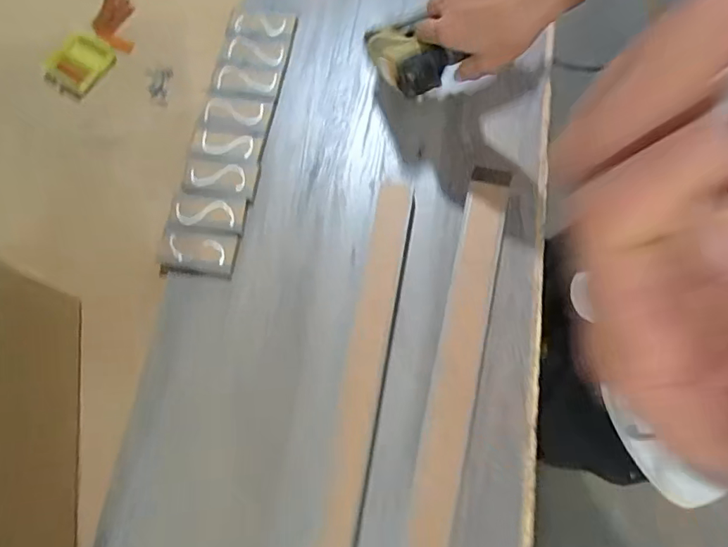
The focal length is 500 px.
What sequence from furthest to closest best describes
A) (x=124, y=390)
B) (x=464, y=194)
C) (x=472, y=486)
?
(x=124, y=390)
(x=464, y=194)
(x=472, y=486)

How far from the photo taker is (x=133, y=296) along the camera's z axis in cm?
58.3

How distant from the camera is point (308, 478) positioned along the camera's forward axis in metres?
0.547

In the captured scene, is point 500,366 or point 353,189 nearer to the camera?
point 500,366

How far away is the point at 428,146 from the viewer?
552 millimetres

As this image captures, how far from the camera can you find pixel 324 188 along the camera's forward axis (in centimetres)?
54.4

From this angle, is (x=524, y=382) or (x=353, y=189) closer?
(x=524, y=382)

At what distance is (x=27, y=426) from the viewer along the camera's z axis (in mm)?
529

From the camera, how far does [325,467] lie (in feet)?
1.804

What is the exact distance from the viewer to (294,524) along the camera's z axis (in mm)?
520

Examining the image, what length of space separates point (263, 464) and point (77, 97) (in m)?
0.484

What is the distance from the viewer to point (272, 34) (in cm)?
59.6

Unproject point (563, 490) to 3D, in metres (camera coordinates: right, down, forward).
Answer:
(0.430, 0.466, 1.070)

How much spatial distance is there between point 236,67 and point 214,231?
0.679ft

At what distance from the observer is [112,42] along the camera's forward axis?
621 mm

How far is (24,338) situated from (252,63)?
39.9 centimetres

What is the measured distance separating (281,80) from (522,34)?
0.947 ft

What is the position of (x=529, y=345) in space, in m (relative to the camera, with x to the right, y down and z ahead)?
(0.159, 0.069, 0.475)

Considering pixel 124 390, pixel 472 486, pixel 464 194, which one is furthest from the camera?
pixel 124 390

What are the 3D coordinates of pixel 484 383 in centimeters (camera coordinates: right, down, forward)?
(11.1, 10.2, 45.8)

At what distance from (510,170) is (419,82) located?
0.137 m

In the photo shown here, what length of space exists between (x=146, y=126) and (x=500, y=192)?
41.5 cm

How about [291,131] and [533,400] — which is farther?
[291,131]
